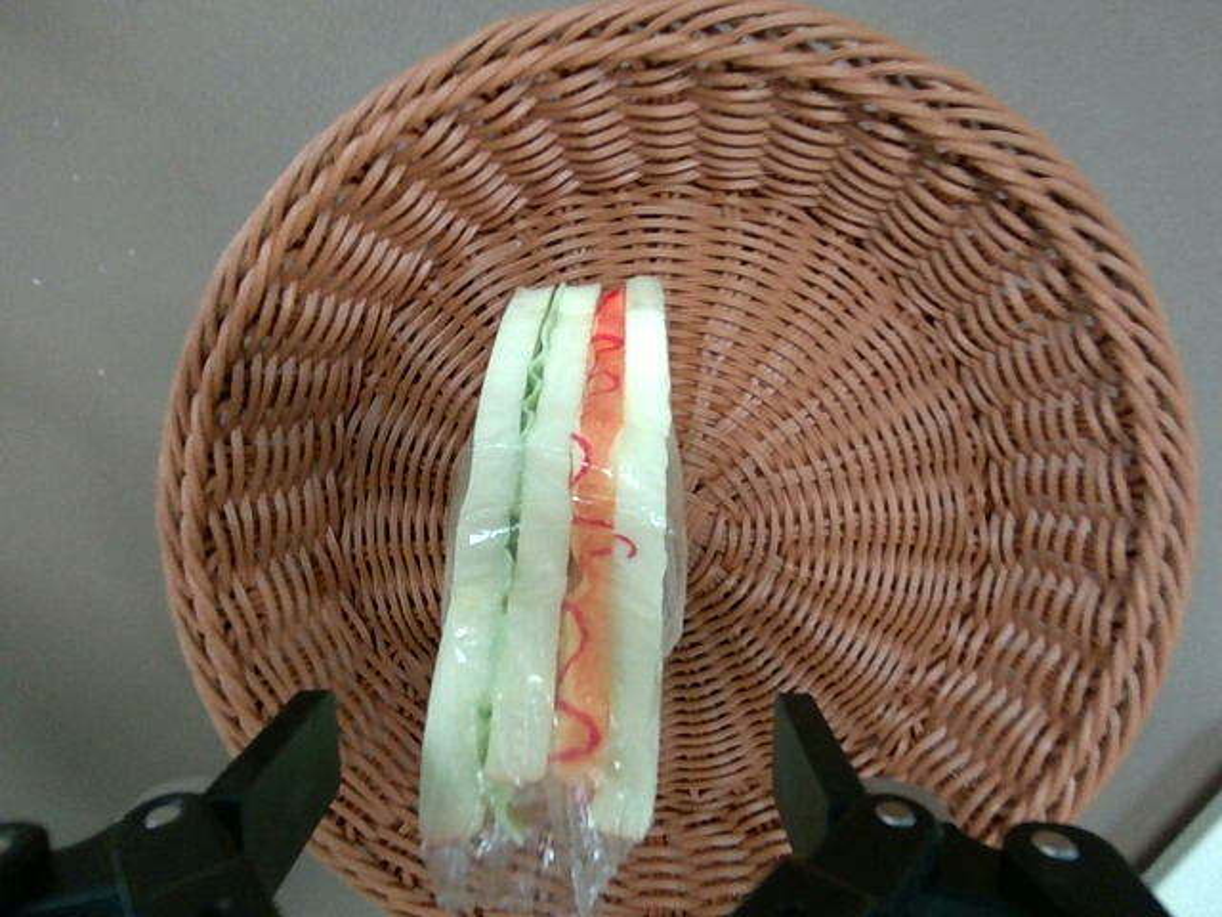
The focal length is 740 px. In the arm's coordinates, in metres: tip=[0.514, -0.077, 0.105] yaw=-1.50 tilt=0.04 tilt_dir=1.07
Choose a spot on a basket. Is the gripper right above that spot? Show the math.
Basket: pixel (930, 402)
Where the gripper would land: (561, 705)
Gap right in the image ≈ 0.114 m
Gap up in the image ≈ 0.060 m
Image right, in the arm's axes = (cos(yaw), sin(yaw)) = (cos(-1.50), sin(-1.50)) = (0.071, -0.997)
Image up, in the arm's axes = (-sin(yaw), cos(yaw)) = (0.997, 0.071)
Move = gap right * image right + gap up * image up = 0.114 * (0.071, -0.997) + 0.060 * (0.997, 0.071) = (0.068, -0.109) m
Goal = tip + move = (0.514, -0.077) + (0.068, -0.109) = (0.582, -0.186) m
Length of the move = sqrt(0.068^2 + (-0.109)^2) = 0.128 m
Lined up (within 0.02 m)? 0.128 >= 0.02, so no
